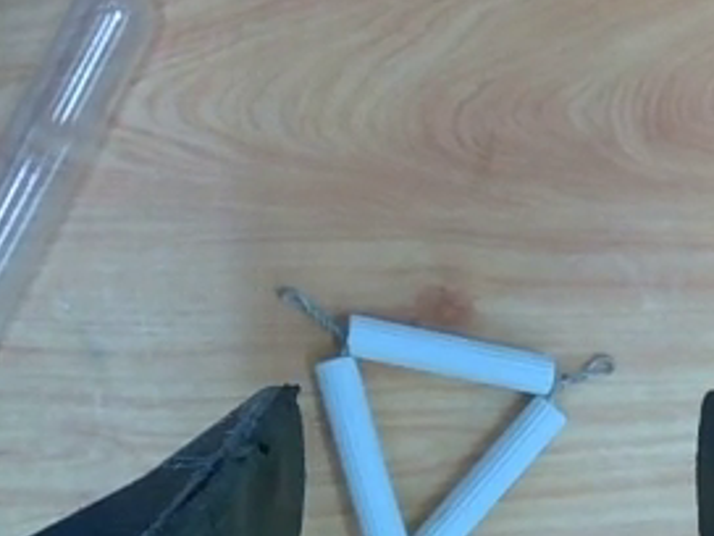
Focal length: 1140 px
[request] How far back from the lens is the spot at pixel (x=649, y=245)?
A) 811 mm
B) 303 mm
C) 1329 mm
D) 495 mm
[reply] B)
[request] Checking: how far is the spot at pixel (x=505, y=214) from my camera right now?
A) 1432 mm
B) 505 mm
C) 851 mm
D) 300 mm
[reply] D)
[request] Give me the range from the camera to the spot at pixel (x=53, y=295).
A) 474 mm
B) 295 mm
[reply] B)
